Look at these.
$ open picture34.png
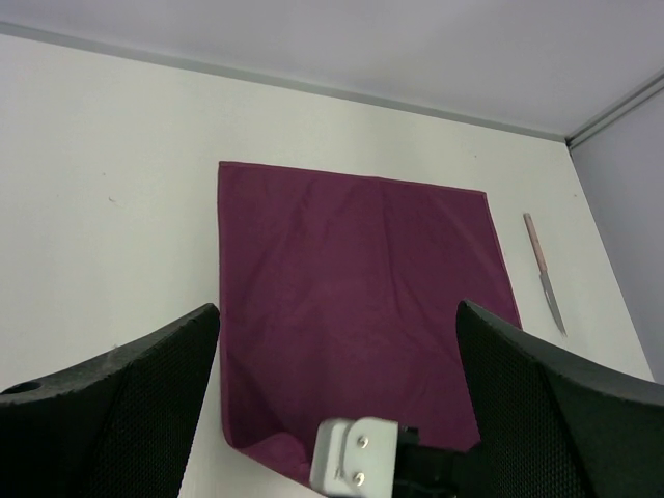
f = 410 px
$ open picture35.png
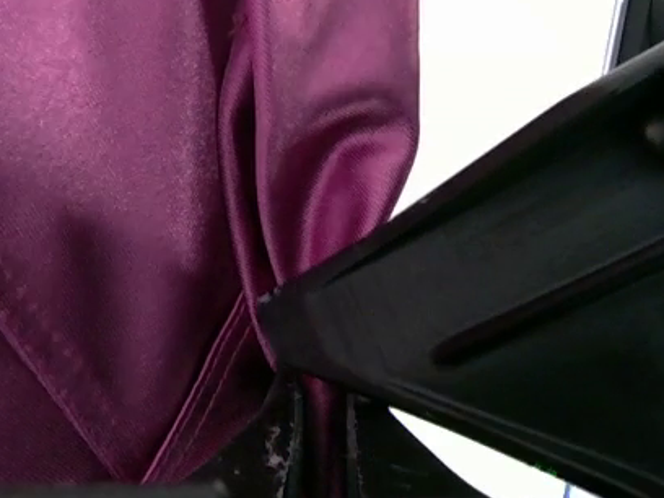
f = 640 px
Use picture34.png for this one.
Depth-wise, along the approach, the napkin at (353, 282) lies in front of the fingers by 25.5 centimeters.
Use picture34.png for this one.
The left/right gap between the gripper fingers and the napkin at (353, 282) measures 2.4 centimeters to the right.
